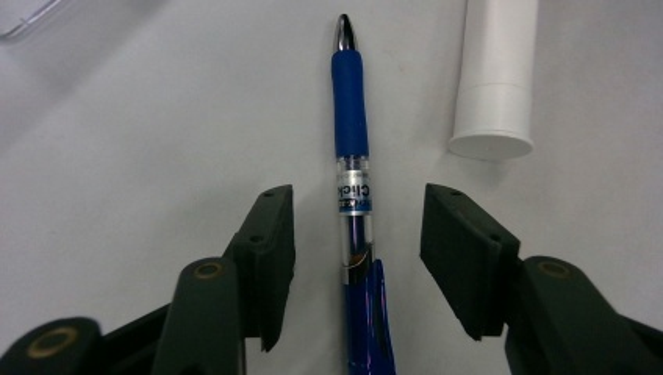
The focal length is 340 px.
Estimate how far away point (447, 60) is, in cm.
13.3
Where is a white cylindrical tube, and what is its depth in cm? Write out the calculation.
Location: (494, 77)
Edges: (460, 78), (531, 81)
Span in the image = sqrt((531 - 460)**2 + (81 - 78)**2) = 71 px
Actual span ~ 2.2 cm
Depth = focal length * actual span / span in the image = 340 * 2.2 / 71 = 10.5 cm
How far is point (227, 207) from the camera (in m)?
0.120
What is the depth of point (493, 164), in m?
0.129
